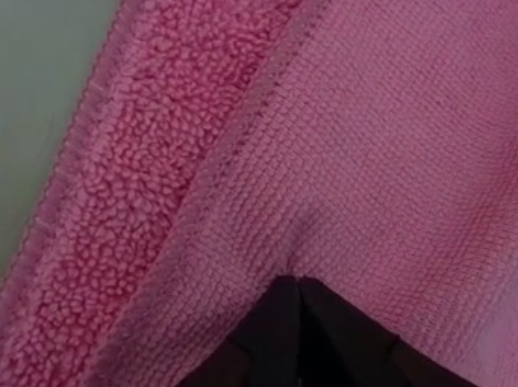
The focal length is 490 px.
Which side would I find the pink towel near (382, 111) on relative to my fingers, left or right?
right
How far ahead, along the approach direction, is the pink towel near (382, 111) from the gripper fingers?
about 1.0 inches
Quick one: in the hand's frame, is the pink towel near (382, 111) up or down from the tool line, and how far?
up by 1.5 inches
